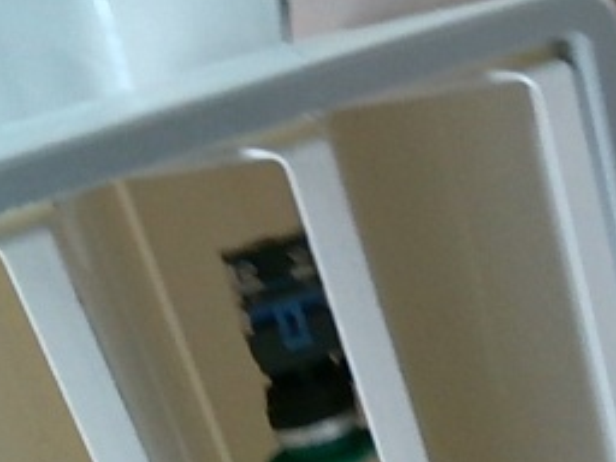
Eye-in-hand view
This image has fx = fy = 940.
Would you say the spot at x=270, y=261 or the spot at x=102, y=398 is farther from the camera? The spot at x=270, y=261 is the more distant one.
Camera-wise, the spot at x=87, y=422 or the green-capped button located at x=299, y=371, which is closer? The spot at x=87, y=422 is in front.
depth of the spot at x=126, y=160
Report lengths in cm. 21.4 cm.
dist the spot at x=126, y=160 to the spot at x=102, y=261 (cm)? roughly 4.4 cm
What's the straight distance from the spot at x=270, y=261 over to the green-capped button located at x=299, y=371 (cm)? roughly 3.7 cm
Compute the depth of the spot at x=102, y=261 in camera coordinates. Report lengths in cm. Around 24.8 cm.
Judging from the image, how far is the spot at x=102, y=398 from the spot at x=576, y=232 (cm)? Somewhere around 12.9 cm.
